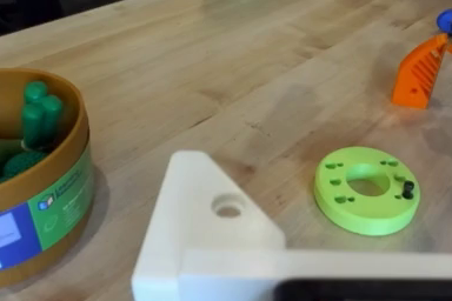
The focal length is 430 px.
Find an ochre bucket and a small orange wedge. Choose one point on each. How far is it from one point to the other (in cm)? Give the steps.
Ochre bucket: pixel (28, 220), depth: about 26.5 cm
Small orange wedge: pixel (418, 78), depth: about 46.8 cm
Offset in the image plane: about 32.0 cm
Depth offset = 46.8 - 26.5 = 20.3 cm
Distance = sqrt(offset in the image plane^2 + depth offset^2) = sqrt(32.0^2 + 20.3^2) = 37.9 cm
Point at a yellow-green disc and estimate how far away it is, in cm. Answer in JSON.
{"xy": [365, 192], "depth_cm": 36.9}
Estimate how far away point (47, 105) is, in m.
0.31
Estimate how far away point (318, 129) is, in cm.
44.2
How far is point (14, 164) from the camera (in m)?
0.31
